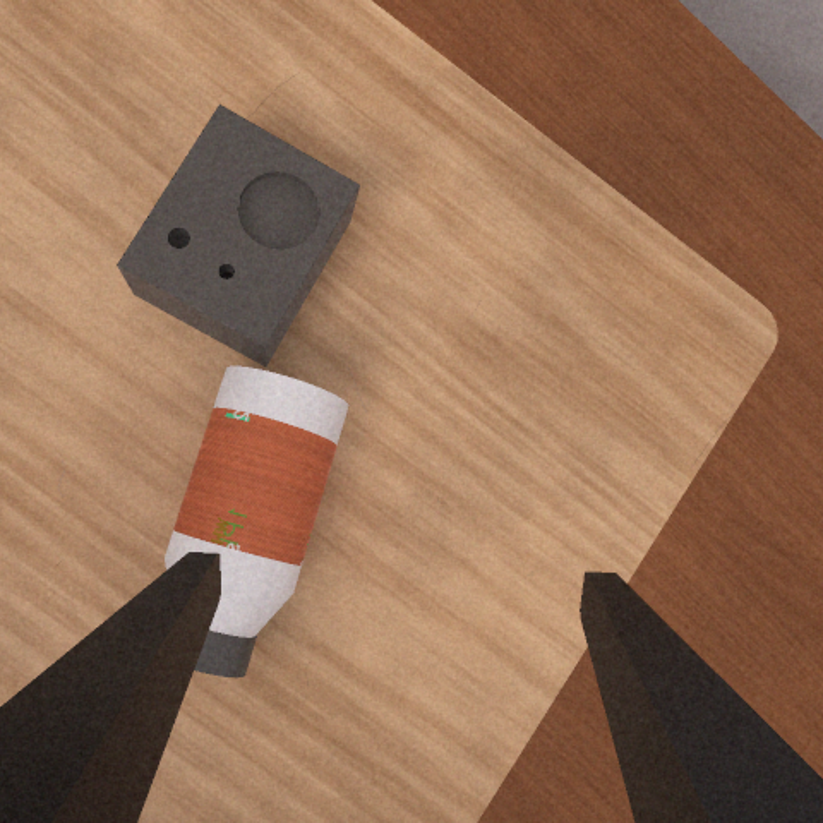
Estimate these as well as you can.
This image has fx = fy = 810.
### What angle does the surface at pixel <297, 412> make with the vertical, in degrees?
about 75 degrees

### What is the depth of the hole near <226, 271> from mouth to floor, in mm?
about 10 mm

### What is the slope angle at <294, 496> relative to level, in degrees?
about 35 degrees

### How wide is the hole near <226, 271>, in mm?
about 5 mm

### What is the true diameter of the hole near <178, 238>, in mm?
about 7 mm

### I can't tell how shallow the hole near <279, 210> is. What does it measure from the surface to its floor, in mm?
about 4 mm

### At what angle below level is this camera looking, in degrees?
about 77 degrees

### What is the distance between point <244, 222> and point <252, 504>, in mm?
about 100 mm

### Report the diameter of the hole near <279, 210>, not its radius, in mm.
about 28 mm

